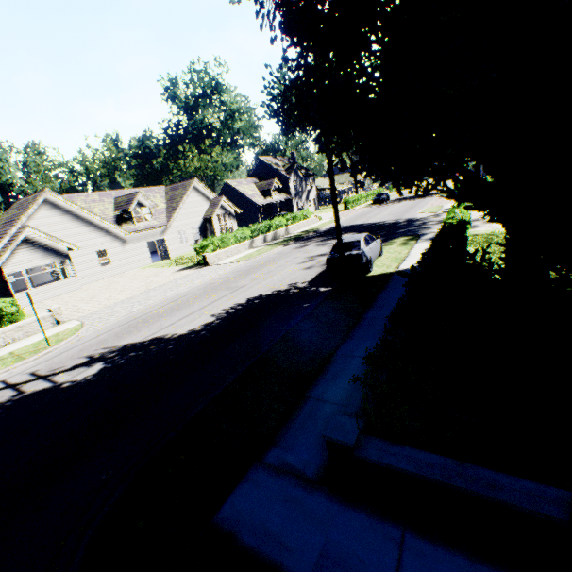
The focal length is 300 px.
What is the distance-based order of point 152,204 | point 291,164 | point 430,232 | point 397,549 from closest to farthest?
point 397,549
point 430,232
point 152,204
point 291,164

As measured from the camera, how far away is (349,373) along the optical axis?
22.8 ft

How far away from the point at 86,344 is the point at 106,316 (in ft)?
10.9

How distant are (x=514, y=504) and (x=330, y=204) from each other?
73.5 m

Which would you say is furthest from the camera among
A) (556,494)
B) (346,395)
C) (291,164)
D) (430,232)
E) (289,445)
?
(291,164)

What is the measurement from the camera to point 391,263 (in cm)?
1480

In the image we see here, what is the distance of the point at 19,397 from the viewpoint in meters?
8.66

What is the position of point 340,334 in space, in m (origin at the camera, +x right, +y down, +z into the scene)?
(1.57, 1.40, 8.78)

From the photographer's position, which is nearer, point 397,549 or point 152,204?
point 397,549

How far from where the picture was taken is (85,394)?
823cm

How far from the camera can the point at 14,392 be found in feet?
29.7

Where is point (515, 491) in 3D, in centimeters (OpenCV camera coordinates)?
(242, 216, 326)

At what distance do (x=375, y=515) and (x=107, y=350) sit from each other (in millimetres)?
10293

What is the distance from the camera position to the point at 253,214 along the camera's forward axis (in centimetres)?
4634

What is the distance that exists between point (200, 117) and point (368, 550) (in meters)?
75.5

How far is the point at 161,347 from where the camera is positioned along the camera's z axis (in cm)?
1026

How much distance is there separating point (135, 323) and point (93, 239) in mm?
16714

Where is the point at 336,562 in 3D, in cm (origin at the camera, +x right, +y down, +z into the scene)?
(58, 318, 355)

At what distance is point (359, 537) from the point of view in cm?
376

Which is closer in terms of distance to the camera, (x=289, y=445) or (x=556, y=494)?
(x=556, y=494)

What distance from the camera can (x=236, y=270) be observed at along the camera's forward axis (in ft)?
65.3

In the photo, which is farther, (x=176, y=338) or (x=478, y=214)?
(x=478, y=214)

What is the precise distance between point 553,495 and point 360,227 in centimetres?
2729
